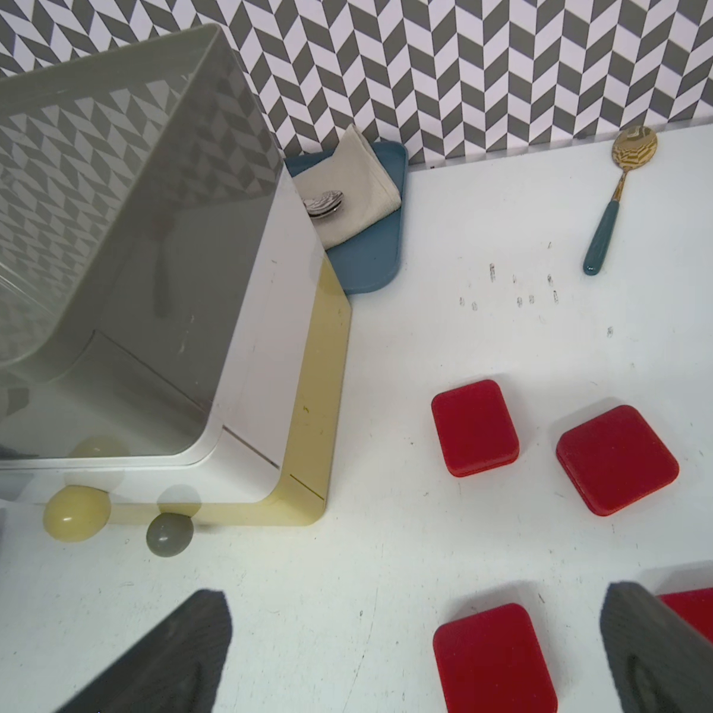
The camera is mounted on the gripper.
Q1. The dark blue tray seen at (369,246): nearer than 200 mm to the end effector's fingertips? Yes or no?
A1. no

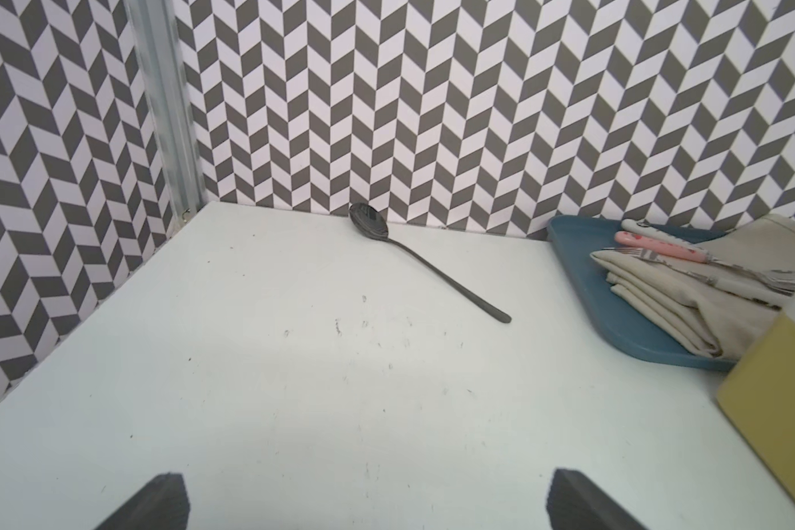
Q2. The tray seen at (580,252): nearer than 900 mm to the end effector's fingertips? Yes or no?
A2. yes

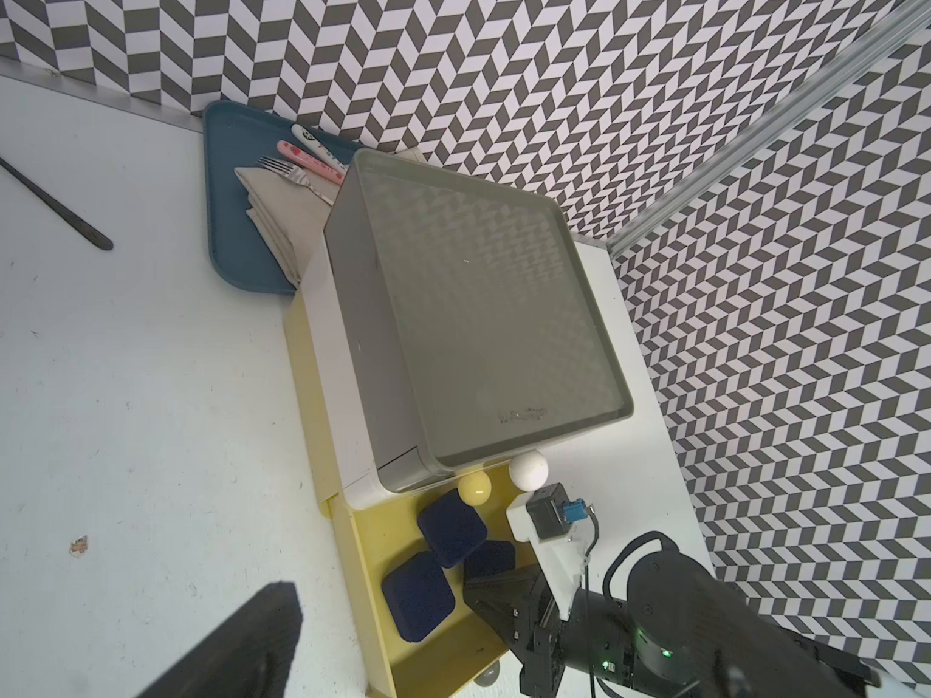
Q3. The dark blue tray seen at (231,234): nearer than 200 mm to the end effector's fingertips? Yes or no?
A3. no

